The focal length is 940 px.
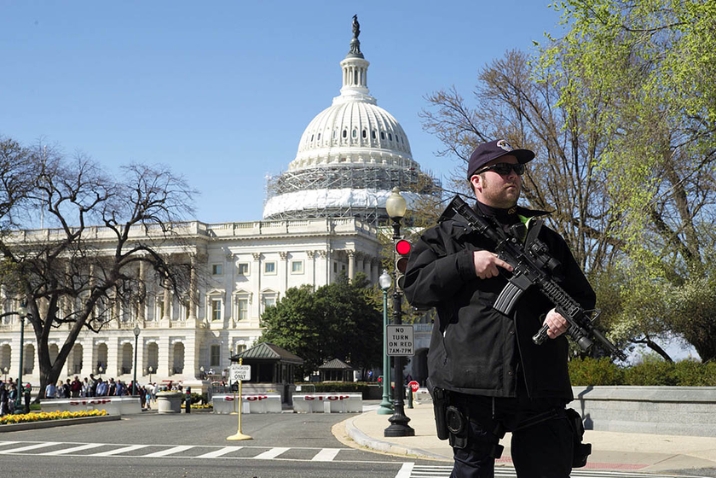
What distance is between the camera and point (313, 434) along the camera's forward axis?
24.1m

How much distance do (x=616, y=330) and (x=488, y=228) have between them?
88.0 ft

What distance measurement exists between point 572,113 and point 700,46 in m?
6.91

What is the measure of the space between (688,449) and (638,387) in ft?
14.4

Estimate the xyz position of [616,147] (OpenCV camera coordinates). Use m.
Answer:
(6.41, -2.27, 23.33)

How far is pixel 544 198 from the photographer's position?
3628 cm

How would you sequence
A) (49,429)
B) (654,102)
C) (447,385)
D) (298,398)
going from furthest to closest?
(298,398) → (49,429) → (654,102) → (447,385)

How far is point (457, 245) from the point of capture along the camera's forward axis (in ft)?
19.2

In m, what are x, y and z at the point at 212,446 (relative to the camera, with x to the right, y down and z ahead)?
(-2.99, 4.27, 19.39)

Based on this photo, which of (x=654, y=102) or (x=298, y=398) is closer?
(x=654, y=102)

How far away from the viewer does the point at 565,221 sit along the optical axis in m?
35.6

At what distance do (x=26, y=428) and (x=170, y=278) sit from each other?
2446cm

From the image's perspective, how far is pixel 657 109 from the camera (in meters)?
22.3

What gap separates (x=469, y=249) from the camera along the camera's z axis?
18.9 ft

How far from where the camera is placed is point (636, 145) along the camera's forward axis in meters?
22.5

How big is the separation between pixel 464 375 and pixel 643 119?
59.7 ft

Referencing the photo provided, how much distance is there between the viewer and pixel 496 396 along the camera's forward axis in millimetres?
5379

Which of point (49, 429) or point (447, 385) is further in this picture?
point (49, 429)

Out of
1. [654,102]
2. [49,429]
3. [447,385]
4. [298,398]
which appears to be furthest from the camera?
[298,398]

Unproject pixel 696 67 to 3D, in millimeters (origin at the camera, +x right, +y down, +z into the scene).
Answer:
(7319, -3710, 20344)

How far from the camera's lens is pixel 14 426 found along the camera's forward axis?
27312mm

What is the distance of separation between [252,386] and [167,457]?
36548 mm
